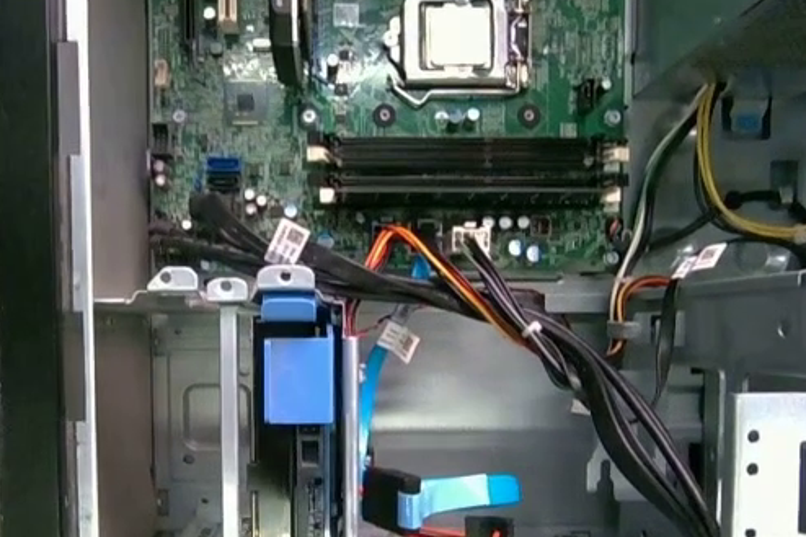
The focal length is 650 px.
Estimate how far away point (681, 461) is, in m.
0.240
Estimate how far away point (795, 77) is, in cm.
31.7
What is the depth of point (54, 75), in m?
0.177
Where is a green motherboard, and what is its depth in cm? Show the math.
Pixel: (225, 110)
Endpoints: (152, 118), (624, 118)
Size in the image = 624 - 152 = 472 px
Actual size ≈ 24.3 cm
Depth = focal length * actual size / size in the image = 650 * 24.3 / 472 = 33.5 cm
